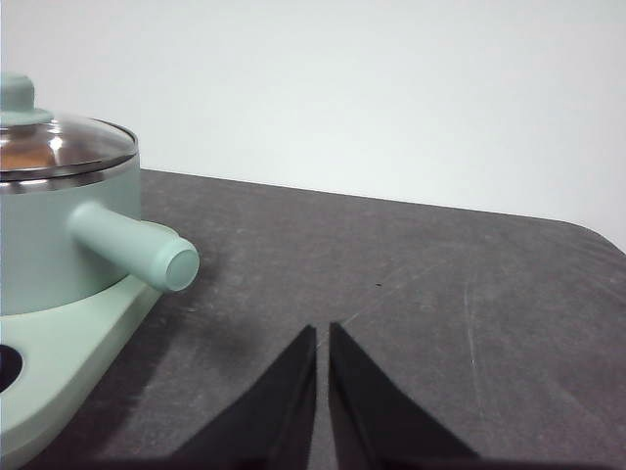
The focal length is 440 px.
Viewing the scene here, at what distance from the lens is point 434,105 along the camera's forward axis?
68.3cm

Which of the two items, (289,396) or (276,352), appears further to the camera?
(276,352)

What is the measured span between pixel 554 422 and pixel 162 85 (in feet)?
2.19

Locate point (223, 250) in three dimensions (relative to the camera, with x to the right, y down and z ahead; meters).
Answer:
(-0.112, 0.019, 0.507)

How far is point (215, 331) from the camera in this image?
371 millimetres

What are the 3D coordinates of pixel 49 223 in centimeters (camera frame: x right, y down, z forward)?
(-16.1, -0.6, 26.3)

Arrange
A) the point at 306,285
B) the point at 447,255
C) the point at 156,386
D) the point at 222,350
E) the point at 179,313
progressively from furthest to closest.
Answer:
the point at 447,255, the point at 306,285, the point at 179,313, the point at 222,350, the point at 156,386

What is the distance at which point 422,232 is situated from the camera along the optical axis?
630mm

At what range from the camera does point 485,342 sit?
1.327 ft

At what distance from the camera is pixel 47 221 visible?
261 mm

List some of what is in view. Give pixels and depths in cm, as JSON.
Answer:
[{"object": "potatoes", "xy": [24, 156], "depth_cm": 25.6}]

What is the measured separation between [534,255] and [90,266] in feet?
1.78

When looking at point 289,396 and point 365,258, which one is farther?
point 365,258

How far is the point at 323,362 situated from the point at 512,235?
1.432ft

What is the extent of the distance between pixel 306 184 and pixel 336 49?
0.705 ft

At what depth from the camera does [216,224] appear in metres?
0.57

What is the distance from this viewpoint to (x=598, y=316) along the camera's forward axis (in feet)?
1.54

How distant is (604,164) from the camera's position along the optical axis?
0.70 metres
